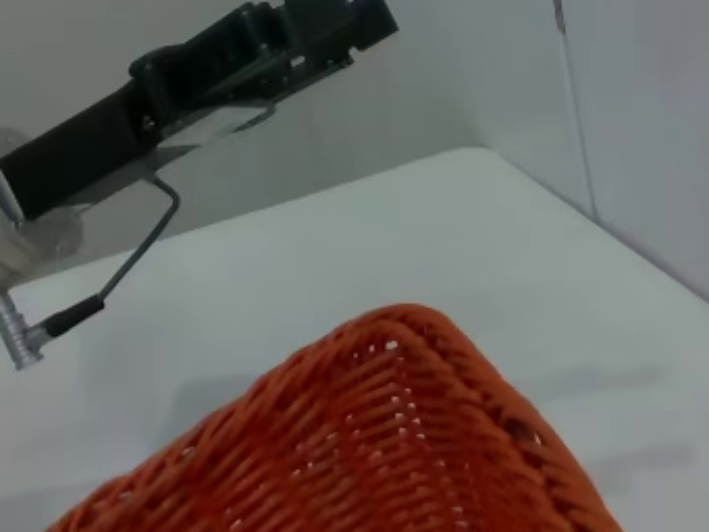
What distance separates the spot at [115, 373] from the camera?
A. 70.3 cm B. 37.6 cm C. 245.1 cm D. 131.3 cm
A
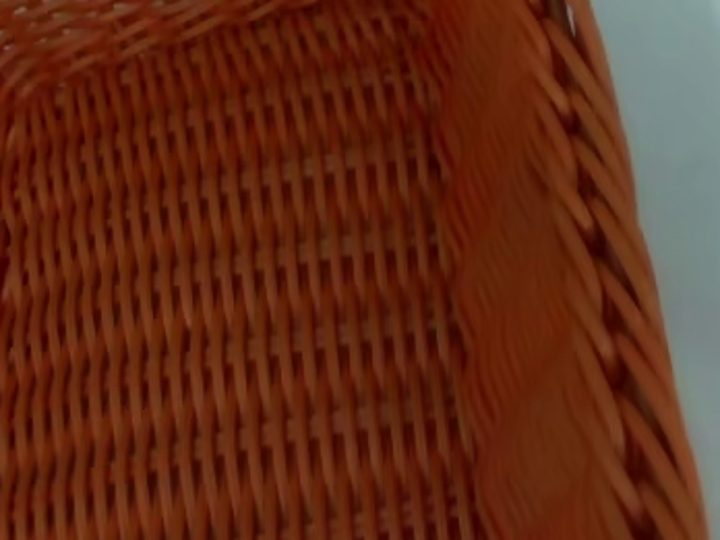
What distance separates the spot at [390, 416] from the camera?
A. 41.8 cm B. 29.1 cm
B
